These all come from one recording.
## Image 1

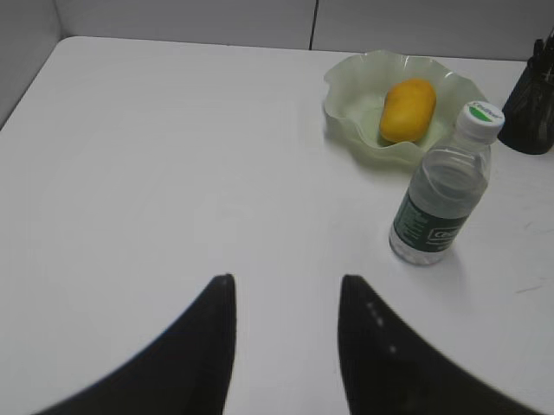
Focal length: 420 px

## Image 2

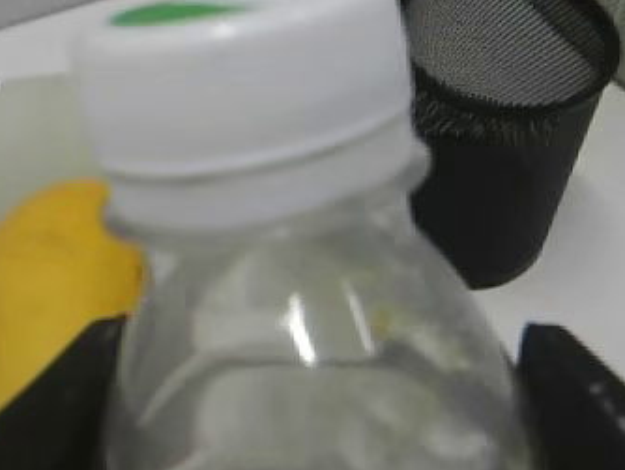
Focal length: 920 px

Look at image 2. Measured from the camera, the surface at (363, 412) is 0.091 m away.
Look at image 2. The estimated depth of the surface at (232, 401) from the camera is 0.092 m.
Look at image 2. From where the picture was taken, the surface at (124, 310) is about 0.301 m away.
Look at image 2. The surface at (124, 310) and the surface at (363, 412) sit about 0.220 m from each other.
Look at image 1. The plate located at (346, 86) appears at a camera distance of 0.584 m.
